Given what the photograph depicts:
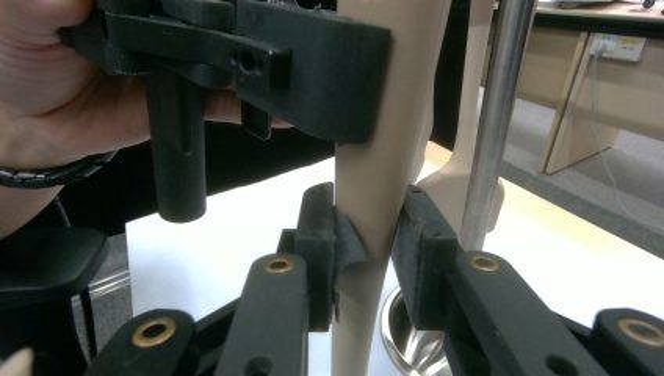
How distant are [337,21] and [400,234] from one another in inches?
2.09

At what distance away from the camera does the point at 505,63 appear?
199 mm

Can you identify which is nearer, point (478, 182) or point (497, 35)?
point (497, 35)

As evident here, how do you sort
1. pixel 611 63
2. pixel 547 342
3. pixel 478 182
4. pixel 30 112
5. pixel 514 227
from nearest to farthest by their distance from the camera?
pixel 547 342
pixel 30 112
pixel 478 182
pixel 514 227
pixel 611 63

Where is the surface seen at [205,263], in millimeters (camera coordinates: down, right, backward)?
(97, -160, -432)

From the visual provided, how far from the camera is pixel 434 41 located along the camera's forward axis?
70 mm

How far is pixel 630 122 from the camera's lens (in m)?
1.375

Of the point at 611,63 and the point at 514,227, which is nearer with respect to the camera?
the point at 514,227

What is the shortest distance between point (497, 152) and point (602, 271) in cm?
29.1

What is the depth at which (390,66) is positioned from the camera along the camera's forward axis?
73 millimetres

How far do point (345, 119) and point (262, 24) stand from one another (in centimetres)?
2.9

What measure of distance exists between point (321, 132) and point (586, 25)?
55.95 inches

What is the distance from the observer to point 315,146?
66.9cm

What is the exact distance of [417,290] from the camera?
0.078m

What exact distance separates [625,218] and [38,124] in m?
1.916

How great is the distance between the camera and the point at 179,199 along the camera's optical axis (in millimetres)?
182

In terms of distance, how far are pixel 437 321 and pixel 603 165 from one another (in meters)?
2.248

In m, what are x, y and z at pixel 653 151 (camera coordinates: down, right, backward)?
(-0.205, 1.797, -1.887)

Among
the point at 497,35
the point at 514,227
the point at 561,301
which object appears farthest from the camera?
the point at 514,227

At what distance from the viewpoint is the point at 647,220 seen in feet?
4.700

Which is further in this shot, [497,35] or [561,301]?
[561,301]

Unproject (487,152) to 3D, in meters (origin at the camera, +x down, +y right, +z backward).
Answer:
(-0.024, 0.106, -0.230)

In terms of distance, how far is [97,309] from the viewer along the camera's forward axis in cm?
113.2
